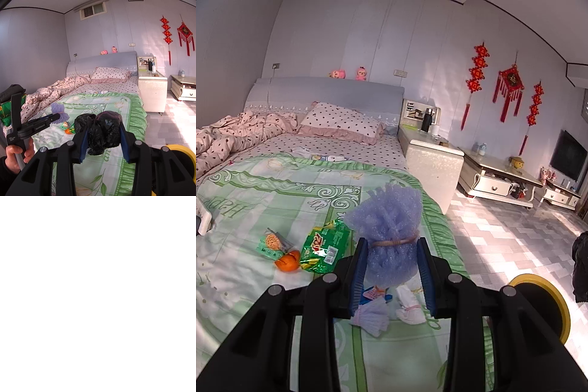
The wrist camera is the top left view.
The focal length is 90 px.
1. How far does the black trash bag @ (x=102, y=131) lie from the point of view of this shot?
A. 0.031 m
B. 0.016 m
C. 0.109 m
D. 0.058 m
C
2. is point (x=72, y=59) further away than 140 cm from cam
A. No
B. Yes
B
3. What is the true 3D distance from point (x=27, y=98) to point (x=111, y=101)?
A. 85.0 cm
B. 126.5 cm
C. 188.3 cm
B
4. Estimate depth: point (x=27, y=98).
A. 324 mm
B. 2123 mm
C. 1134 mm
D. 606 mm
C
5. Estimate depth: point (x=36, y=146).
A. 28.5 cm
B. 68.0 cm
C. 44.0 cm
C
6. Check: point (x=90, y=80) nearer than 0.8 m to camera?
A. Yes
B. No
B
